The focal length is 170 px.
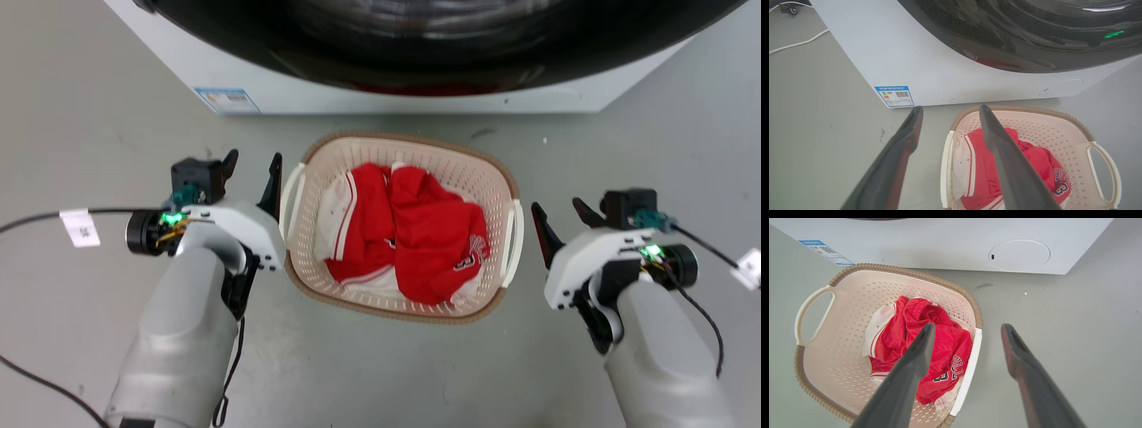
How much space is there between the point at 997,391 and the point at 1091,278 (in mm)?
372

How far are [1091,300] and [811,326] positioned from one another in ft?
2.592

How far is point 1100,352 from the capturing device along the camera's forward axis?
0.359 m

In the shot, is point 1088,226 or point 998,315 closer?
point 1088,226

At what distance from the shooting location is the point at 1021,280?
0.437 meters

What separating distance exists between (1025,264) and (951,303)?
7.43 inches

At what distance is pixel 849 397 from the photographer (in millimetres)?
303

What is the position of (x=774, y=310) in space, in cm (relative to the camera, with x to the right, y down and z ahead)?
(-62.9, -4.5, 58.9)

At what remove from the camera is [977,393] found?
390 millimetres

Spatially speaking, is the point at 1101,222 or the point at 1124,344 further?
the point at 1124,344

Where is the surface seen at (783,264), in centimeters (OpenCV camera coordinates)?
(-66.1, -22.3, 64.4)

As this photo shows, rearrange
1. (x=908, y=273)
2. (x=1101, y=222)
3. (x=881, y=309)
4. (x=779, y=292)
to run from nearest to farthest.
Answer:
(x=1101, y=222)
(x=908, y=273)
(x=881, y=309)
(x=779, y=292)

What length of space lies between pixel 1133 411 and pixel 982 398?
317 millimetres

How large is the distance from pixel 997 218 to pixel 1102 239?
0.384 metres

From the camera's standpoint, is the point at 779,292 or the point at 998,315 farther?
the point at 779,292

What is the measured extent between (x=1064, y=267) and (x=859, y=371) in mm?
514

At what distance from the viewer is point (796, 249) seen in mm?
650

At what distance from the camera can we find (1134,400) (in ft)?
1.055

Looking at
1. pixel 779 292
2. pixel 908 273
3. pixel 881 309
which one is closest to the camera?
pixel 908 273

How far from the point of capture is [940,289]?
1.061 ft

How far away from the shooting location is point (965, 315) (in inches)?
12.94

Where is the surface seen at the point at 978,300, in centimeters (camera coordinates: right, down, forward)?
(6.0, -6.1, 44.7)

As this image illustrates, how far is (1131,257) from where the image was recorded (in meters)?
0.398
